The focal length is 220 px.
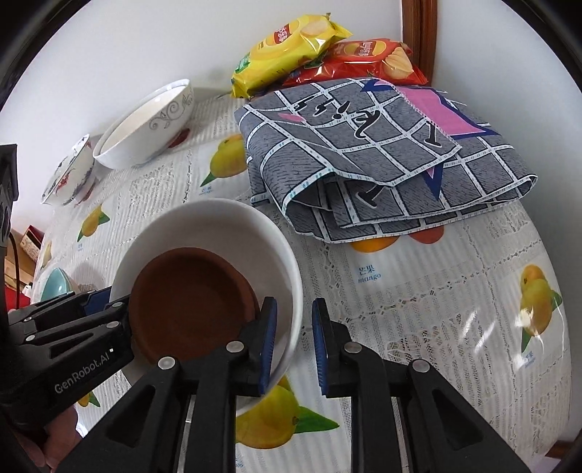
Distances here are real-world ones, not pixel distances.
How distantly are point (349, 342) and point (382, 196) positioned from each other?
0.110m

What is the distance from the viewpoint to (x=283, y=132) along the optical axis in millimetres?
136

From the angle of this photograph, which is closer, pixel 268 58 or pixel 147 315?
pixel 147 315

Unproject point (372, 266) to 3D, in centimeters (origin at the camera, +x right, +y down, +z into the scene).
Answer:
(5.3, 1.3, 15.0)

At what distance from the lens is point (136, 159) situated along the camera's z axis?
240 mm

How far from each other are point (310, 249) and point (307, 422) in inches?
4.76

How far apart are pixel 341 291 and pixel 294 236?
55mm

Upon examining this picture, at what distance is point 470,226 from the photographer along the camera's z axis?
0.146 meters

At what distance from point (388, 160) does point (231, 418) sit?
0.179 metres

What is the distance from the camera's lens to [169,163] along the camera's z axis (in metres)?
0.243

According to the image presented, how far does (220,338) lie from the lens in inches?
4.40

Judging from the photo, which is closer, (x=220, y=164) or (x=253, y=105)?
(x=253, y=105)

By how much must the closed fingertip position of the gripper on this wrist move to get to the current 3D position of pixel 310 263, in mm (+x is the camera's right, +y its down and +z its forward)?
(9, -25, 29)

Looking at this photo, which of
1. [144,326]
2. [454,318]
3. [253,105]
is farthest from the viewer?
[253,105]

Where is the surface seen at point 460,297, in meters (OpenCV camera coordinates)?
(0.118, 0.035, 0.127)

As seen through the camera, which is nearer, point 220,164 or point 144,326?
point 144,326

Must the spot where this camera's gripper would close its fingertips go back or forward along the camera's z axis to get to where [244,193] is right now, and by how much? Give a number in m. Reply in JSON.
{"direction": "forward", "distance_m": 0.069}

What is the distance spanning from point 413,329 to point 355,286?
0.165 feet

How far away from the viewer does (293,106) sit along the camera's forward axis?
19.0 centimetres

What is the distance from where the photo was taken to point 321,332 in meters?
0.088

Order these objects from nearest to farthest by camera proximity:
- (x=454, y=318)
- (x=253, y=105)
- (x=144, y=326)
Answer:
(x=144, y=326) < (x=454, y=318) < (x=253, y=105)

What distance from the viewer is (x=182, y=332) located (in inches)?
4.32

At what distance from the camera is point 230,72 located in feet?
1.031

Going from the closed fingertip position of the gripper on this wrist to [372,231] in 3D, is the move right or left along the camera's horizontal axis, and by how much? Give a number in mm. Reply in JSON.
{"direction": "right", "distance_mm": 51}

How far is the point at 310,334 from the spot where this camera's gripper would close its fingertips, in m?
0.023

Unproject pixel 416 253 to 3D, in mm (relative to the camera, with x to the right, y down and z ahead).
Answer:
(88, 4, 147)

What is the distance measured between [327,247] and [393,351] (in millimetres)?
85
